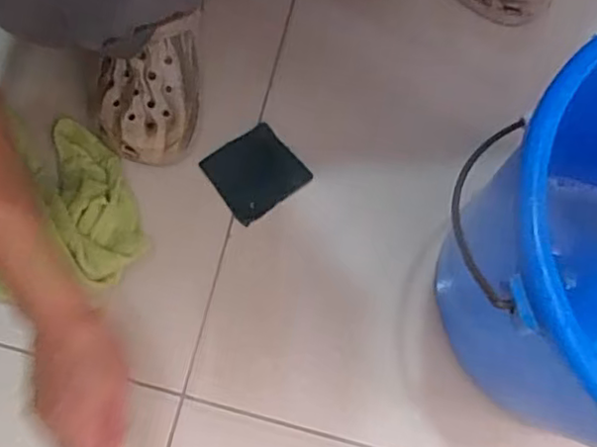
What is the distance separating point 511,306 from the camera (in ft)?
1.00

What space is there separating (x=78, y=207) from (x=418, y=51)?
1.128 feet

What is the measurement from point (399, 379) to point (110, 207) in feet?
0.91

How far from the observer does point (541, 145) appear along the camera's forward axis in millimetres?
309

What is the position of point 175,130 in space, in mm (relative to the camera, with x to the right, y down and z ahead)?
(-106, -81, 525)

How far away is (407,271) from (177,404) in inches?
8.76

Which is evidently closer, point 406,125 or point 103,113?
point 103,113

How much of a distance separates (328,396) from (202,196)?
8.28 inches

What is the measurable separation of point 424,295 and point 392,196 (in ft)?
0.30

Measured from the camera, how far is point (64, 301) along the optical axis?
1.297ft

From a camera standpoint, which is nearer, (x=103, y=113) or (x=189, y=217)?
(x=103, y=113)

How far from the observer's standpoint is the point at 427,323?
53.8cm

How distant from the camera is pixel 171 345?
1.797 ft

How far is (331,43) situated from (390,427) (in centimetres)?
34.9

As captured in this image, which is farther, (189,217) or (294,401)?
(189,217)

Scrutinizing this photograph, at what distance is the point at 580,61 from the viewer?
32.5 cm

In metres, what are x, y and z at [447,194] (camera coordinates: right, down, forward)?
(0.133, -0.028, 0.572)

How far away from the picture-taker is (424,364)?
52.8cm

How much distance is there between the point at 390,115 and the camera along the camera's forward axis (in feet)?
1.93

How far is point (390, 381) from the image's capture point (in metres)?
0.53

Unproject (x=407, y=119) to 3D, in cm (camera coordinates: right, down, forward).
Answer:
(10.1, -9.9, 58.6)
